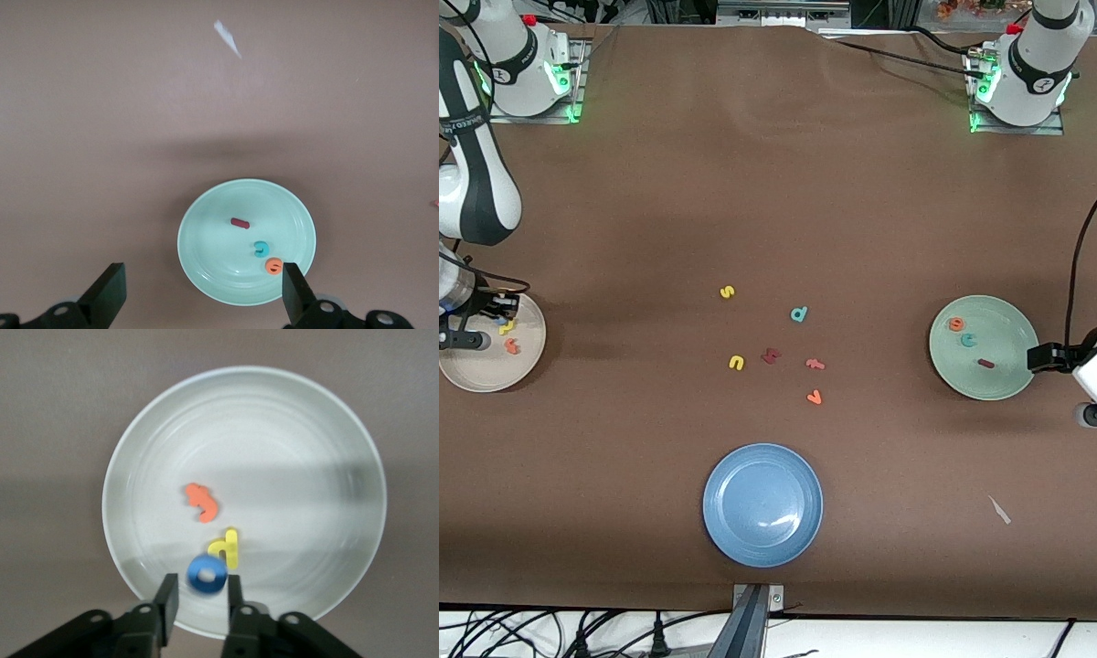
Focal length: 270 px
How far back from the lens is point <216, 590>, in cm?
Answer:
~14.7 cm
In this picture, how far from the camera is the beige plate located at <288, 418>, in cm?
Answer:
~18.9 cm
Given point <17, 621> and point <187, 382>, return the one closer to the camera.
Answer:
point <187, 382>
